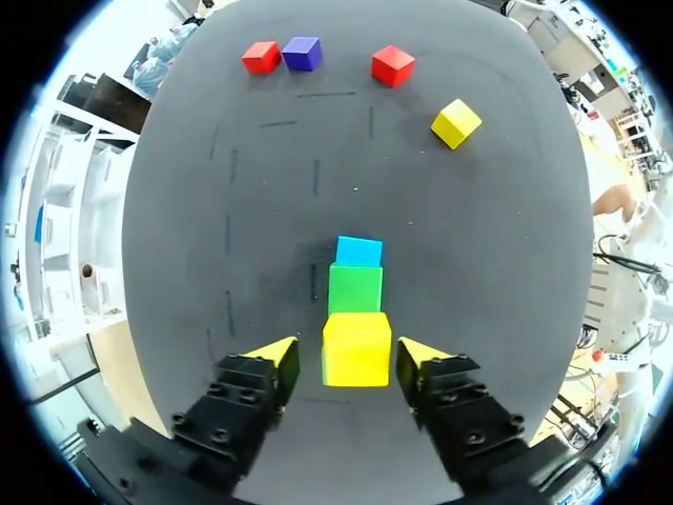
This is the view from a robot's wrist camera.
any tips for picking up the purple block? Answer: Avoid bumping the red block beside it
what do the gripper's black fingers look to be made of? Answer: Probably plastic, with screws
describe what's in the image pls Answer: A wrist camera looks down past two gripper fingers at a dark tabletop with a stack of colored blocks between the fingers and a few more blocks near the far edge, in a cluttered lab-like room.
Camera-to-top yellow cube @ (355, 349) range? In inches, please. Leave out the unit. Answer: 3.6
